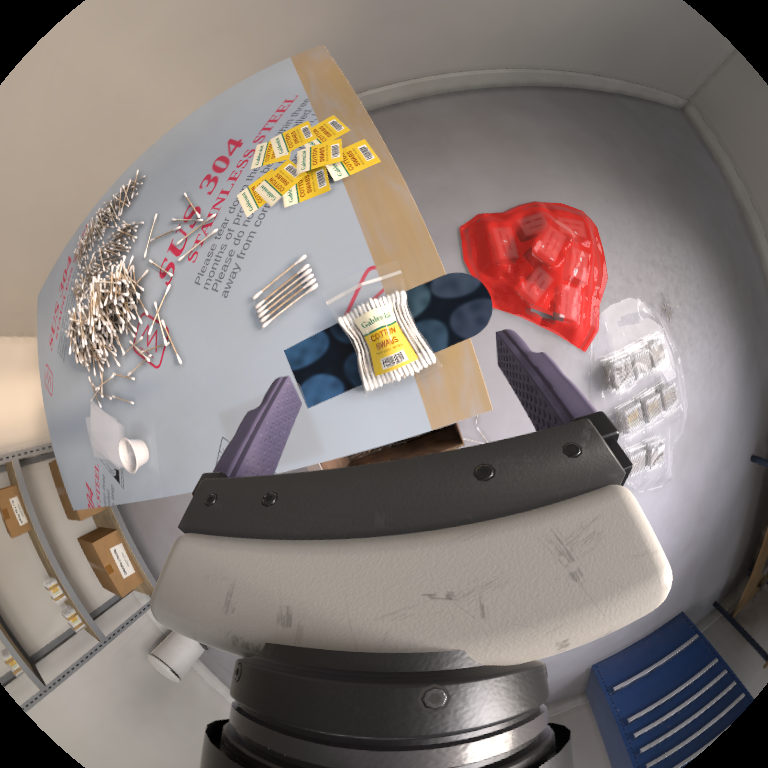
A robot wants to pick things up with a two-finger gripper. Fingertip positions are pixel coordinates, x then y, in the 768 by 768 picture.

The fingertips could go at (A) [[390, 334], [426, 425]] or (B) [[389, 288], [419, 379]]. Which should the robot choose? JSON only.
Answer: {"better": "B", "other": "finger_hits_object"}

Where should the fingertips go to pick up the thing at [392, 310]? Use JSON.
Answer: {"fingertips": [[360, 300], [412, 382]]}

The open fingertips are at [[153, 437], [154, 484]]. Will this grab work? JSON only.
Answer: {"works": false, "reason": "slips"}

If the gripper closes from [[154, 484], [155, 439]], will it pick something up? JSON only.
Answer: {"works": false, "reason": "slips"}

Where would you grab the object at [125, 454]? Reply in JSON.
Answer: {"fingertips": [[132, 428], [147, 475]]}

